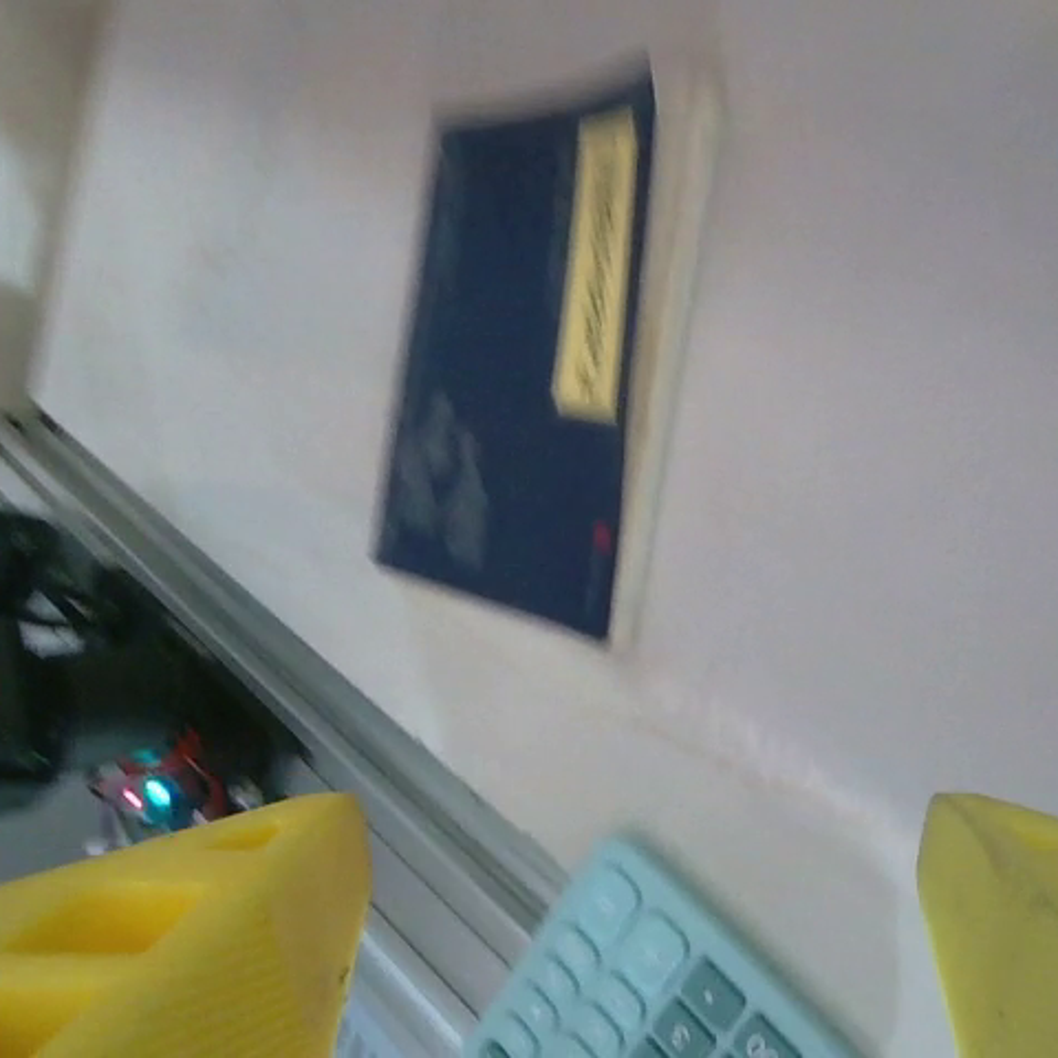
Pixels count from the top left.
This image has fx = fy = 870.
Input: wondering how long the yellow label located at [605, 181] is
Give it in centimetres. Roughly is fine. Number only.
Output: 10
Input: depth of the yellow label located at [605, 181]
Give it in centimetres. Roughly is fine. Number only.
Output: 30
